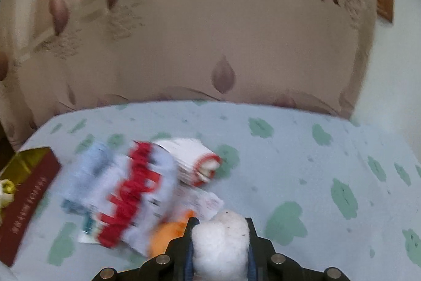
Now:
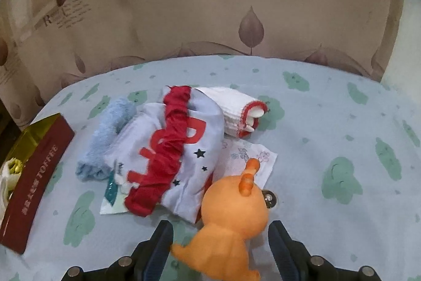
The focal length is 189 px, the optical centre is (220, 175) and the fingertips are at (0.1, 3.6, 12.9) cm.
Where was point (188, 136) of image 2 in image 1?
[146, 187]
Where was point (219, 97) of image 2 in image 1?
[178, 150]
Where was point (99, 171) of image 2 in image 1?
[80, 206]
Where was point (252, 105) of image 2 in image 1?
[205, 158]
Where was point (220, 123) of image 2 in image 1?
[173, 176]
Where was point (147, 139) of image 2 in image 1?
[114, 188]
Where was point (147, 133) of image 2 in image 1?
[115, 182]
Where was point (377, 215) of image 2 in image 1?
[321, 255]
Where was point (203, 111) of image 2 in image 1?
[161, 165]
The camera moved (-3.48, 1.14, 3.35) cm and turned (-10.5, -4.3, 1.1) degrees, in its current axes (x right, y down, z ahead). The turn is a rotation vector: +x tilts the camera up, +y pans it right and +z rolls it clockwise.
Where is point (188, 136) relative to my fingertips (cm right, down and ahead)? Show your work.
Same point in image 1: (146, 187)
Lens distortion: too large to triangulate
Depth ≈ 14.8 cm
Right of the camera = (x - centre x) · depth / focal length = (188 - 220) · 14.8 / 189 = -2.5 cm
Down from the camera = (y - centre y) · depth / focal length = (136 - 175) · 14.8 / 189 = -3.1 cm
From the fingertips = (right, down, depth) - fingertips = (-2.5, -3.1, 14.8) - (0.1, 3.6, 12.9) = (-2.6, -6.7, 1.9) cm
Would closing now pinch that exact spot? no
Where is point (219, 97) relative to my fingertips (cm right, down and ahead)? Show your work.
Same point in image 1: (178, 150)
Lens distortion: small
Without the rotation = (178, 150) rotated by (10.5, 4.3, -1.1) degrees = (190, 115)
Parallax in x = 190 - 219 = -29 px
Pixels from centre = 190 - 220 = -30 px
Depth = (focal length · move right - pixels from centre · move ahead) / parallax = (189 · (-3.48) - (-30) · 3.35) / (-29) = (-657.72 - (-100.5)) / (-29) = -557.22 / (-29) = 19.2 cm
Right of the camera ≈ -0.1 cm
Down from the camera ≈ -8.4 cm
From the fingertips = (right, down, depth) - fingertips = (-0.1, -8.4, 19.2) - (0.1, 3.6, 12.9) = (-0.2, -12.0, 6.3) cm
Would closing now pinch that exact spot? no
